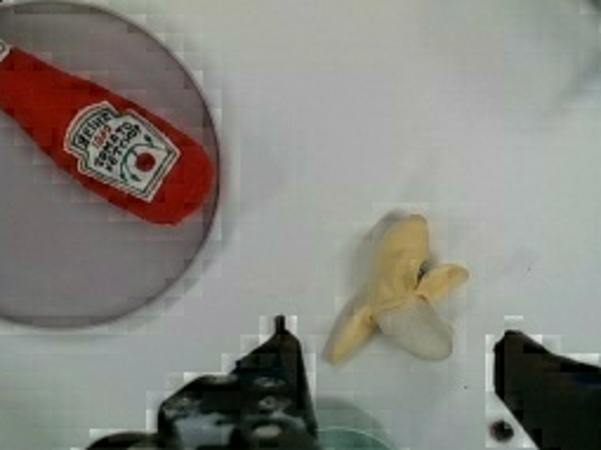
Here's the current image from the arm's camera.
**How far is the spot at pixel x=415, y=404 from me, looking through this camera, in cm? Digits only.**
56.1

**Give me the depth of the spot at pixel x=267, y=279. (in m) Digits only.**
0.562

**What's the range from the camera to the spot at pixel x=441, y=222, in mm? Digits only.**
568

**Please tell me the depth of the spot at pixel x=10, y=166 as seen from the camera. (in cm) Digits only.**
55.0

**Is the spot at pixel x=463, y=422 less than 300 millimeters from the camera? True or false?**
false

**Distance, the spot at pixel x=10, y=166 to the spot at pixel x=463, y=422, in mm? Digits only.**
399

